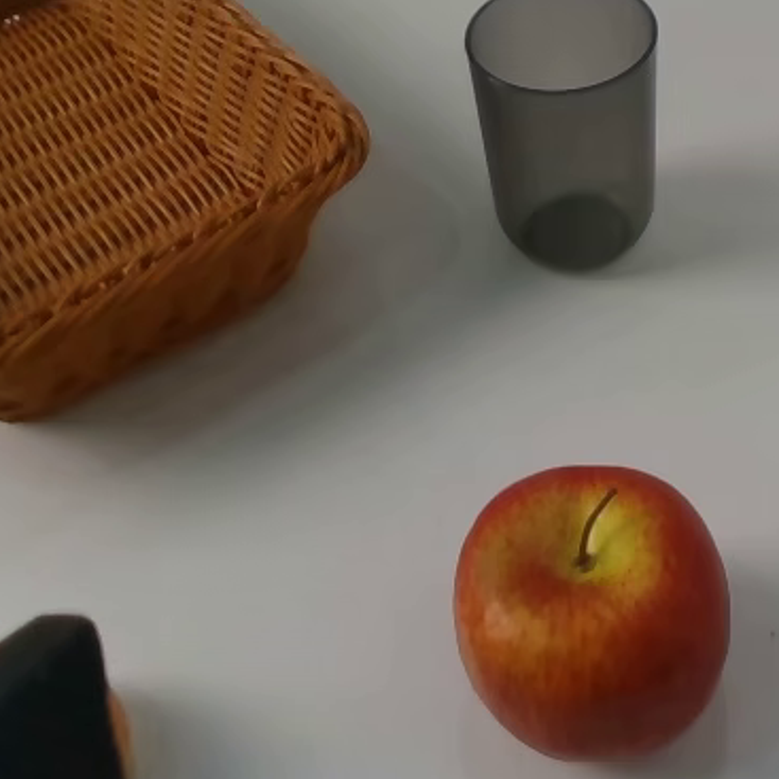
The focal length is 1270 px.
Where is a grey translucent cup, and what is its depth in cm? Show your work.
Pixel: (563, 122)
Edges: (480, 124), (654, 124)
Size in the image = 654 − 480 = 174 px
Real size ≈ 6.4 cm
Distance from the camera = focal length × real size / size in the image = 1270 × 6.4 / 174 = 46.7 cm
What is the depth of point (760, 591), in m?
0.41
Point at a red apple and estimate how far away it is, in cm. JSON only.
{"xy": [589, 608], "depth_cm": 33.6}
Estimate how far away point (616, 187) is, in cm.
48.5
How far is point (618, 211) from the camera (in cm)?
49.5
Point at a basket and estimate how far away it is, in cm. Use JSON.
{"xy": [81, 166], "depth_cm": 56.0}
